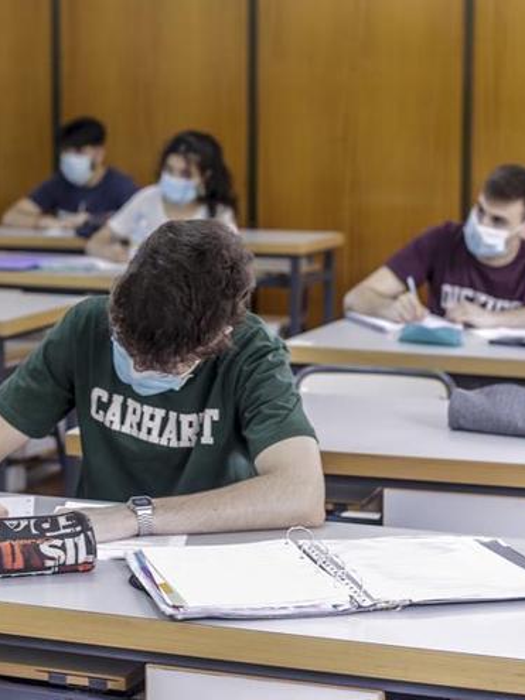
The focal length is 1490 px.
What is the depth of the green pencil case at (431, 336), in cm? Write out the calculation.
Edges: (399, 332), (463, 337)
Physical span ≈ 17.0 cm
Span in pixels = √((463 - 399)² + (337 - 332)²) = 64 px
Distance from the camera = focal length · physical span / span in pixels = 1490 · 17.0 / 64 = 395.8 cm
